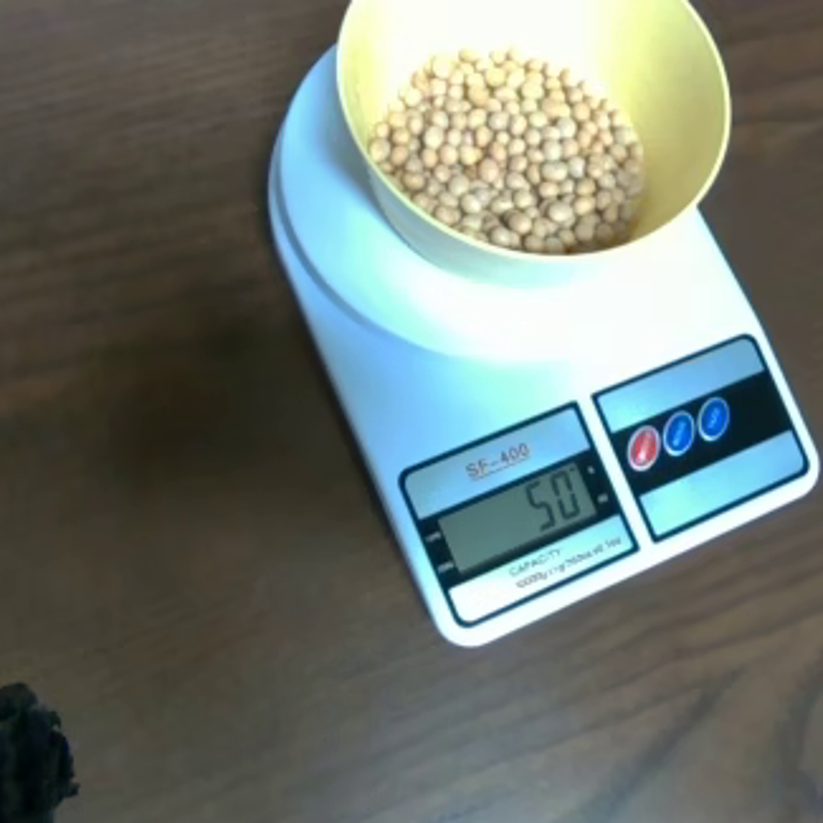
**How far to the side of the end effector does the bowl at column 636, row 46 lie?
a. left 6 cm
b. right 6 cm**
b

**Estimate depth: the bowl.
a. 50 cm
b. 27 cm**
b

**Are my fingertips within 10 cm of the scale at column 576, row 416?
a. Yes
b. No**
b

**Self-check: in my camera frame, up or down to aim at the bowl?
a. down
b. up**
b

